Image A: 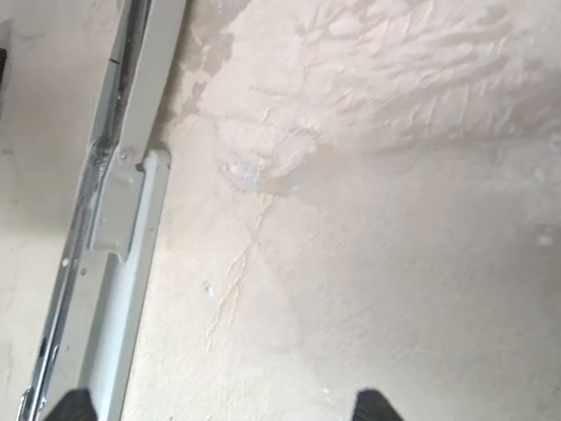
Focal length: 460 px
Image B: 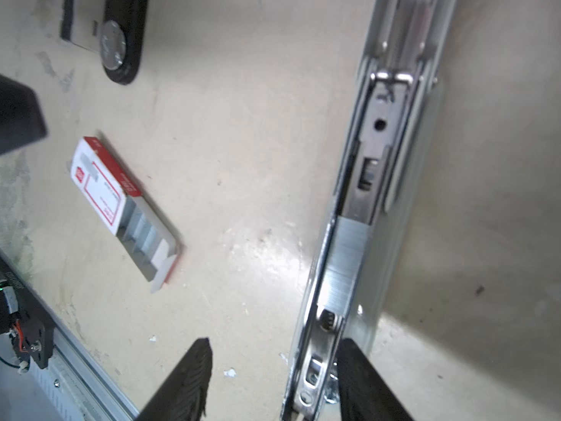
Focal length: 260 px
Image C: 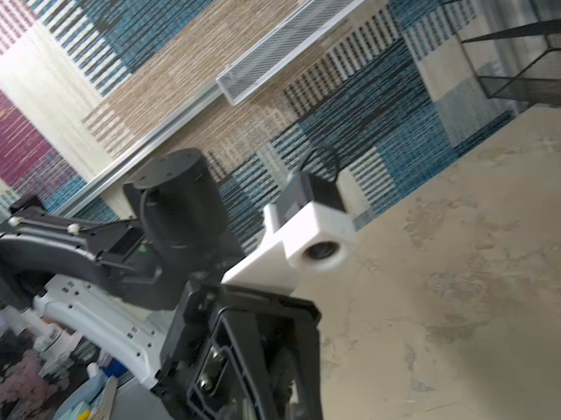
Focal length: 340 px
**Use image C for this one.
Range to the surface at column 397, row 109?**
0.736 metres

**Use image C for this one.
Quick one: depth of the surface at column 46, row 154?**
0.669 metres

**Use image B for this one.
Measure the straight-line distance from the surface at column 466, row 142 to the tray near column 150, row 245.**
0.188 metres

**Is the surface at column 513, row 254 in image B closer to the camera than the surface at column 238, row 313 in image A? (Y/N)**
Y

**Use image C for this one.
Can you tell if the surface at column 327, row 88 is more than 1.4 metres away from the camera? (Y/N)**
N

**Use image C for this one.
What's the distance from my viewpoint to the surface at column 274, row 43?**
0.628 metres

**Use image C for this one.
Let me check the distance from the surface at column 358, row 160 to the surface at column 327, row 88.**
0.158 metres

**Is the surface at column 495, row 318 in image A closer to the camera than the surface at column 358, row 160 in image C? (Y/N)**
Y

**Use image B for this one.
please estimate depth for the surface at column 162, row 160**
0.177 metres

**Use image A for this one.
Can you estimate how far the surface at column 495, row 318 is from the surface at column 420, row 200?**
0.036 metres

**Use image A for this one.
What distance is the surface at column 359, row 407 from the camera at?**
0.097 metres

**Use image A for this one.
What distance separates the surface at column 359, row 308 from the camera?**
0.157 metres

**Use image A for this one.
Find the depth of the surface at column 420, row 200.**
0.150 metres

